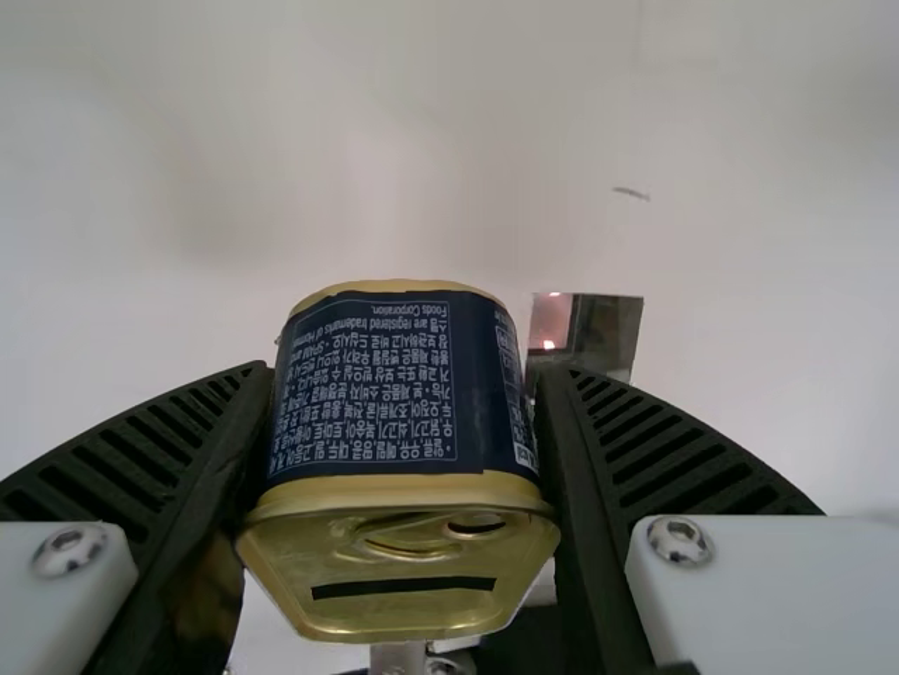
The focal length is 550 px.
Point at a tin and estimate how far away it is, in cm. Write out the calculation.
Pixel: (398, 523)
Edges: (266, 467), (535, 453)
Size in pixels = √((535 - 266)² + (467 - 453)²) = 269 px
Real size ≈ 4.7 cm
Depth = focal length · real size / size in pixels = 550 · 4.7 / 269 = 9.6 cm
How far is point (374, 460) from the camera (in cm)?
9.0
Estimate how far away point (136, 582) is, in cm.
6.8
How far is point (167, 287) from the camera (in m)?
0.234
